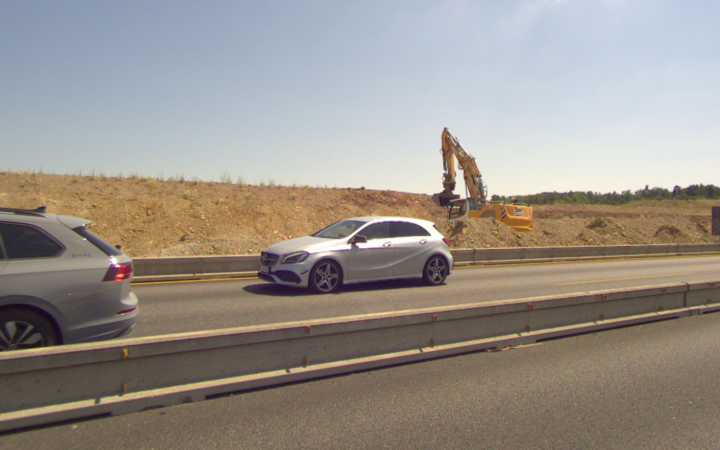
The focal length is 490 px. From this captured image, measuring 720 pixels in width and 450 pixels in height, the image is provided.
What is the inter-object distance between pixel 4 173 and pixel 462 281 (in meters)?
35.8

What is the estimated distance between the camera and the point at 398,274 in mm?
10280

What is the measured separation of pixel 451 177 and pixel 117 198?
24.1m

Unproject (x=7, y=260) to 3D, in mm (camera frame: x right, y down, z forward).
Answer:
(-2935, 284, 4042)

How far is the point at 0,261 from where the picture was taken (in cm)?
411

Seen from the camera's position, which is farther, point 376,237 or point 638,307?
point 376,237

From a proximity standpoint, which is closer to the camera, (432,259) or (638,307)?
(638,307)

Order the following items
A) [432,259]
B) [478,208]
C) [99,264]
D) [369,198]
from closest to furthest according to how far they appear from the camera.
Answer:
[99,264]
[432,259]
[478,208]
[369,198]

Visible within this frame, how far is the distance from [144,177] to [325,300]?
35219mm

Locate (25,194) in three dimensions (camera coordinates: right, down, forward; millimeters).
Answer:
(-22372, -1933, 32359)

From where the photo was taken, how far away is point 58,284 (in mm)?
4253

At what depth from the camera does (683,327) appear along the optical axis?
6.85 m

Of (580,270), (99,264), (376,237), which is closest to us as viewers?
(99,264)

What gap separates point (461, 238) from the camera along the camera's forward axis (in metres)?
11.3

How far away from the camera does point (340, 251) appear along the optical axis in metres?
9.64

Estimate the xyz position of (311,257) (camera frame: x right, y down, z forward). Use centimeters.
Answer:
(-98, 61, 986)

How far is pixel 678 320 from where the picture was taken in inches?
291

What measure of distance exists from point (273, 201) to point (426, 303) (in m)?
35.1

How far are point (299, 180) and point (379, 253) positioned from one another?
37819 millimetres

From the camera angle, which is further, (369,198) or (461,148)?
(369,198)

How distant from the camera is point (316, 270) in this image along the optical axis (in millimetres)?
9582

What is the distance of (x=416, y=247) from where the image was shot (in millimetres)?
10469

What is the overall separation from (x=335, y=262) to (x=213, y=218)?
29622 millimetres
